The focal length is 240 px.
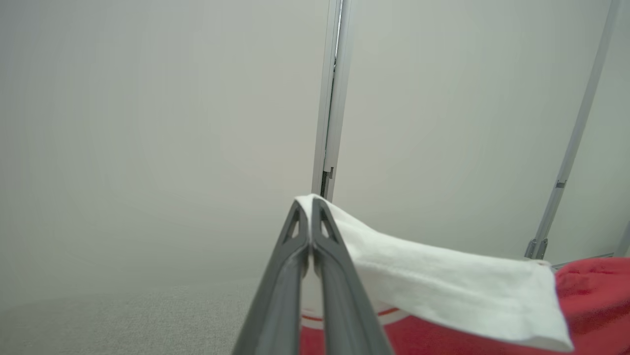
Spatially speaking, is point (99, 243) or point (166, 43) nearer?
point (166, 43)

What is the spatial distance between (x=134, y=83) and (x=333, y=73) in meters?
0.48

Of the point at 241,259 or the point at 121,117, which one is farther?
the point at 241,259

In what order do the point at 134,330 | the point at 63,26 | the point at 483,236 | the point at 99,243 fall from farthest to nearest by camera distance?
the point at 483,236, the point at 99,243, the point at 63,26, the point at 134,330

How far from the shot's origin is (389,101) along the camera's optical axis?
70.7 cm

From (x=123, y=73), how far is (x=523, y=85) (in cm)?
120.2

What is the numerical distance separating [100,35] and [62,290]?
64.9cm

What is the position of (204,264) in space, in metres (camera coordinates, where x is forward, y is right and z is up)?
(0.696, -0.324, -0.221)

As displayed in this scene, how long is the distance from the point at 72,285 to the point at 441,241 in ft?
3.88

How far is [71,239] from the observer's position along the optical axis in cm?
58.0

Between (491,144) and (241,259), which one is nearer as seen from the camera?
(241,259)

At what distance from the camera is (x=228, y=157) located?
633 mm

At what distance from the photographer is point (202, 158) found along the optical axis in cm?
61.6

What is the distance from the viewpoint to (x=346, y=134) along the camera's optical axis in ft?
2.30

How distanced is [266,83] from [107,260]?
0.63 metres

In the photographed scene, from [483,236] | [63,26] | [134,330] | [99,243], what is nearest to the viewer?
[134,330]

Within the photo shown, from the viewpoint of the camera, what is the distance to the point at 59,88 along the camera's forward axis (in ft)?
1.61

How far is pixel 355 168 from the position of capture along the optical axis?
739mm

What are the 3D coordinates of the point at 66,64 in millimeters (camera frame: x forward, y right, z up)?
(485, -538, 268)

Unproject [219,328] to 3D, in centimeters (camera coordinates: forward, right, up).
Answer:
(30.6, -12.4, -18.0)

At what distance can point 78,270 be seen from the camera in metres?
0.60

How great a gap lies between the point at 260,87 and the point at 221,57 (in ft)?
0.36

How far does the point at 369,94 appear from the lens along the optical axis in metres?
0.69
